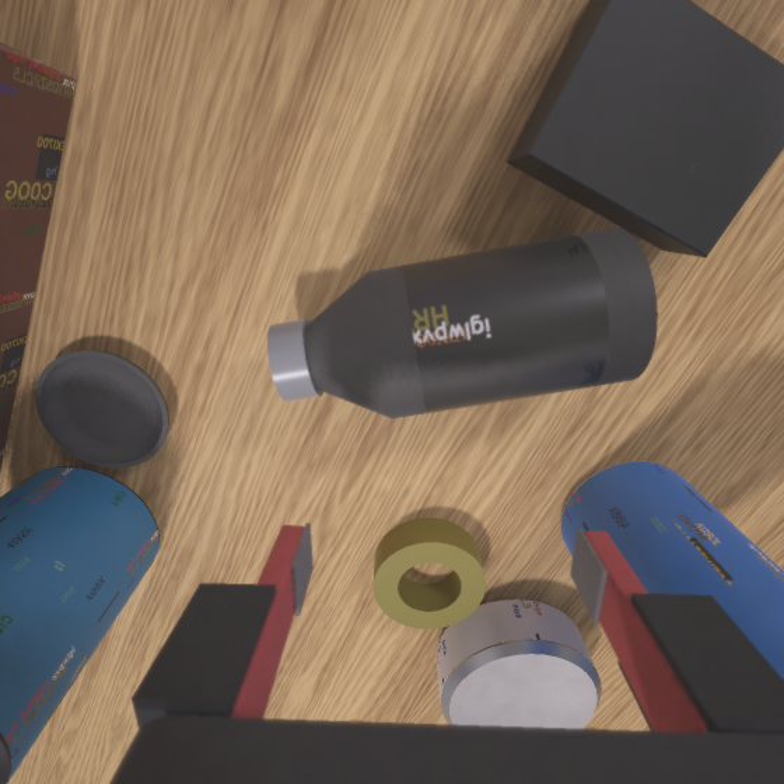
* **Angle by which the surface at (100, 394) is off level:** 0°
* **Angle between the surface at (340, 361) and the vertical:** 59°
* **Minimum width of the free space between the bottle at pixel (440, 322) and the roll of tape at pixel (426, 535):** 7.5cm
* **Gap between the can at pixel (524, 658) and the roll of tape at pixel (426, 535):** 1.1cm
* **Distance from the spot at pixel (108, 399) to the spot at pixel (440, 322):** 16.0cm
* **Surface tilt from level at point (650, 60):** 0°
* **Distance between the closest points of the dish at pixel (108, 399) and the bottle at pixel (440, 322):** 6.1cm
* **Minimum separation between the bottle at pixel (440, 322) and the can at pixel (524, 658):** 13.2cm
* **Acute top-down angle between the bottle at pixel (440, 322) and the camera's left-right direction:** 10°
